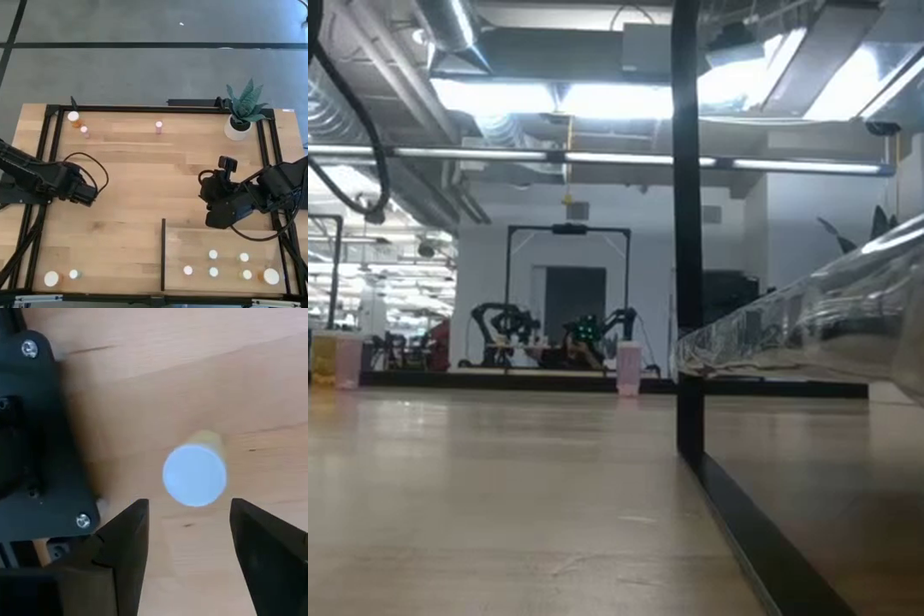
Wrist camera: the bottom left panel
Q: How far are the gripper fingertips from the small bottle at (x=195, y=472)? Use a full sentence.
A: The distance separating the small bottle at (x=195, y=472) from the fingertips is 16mm.
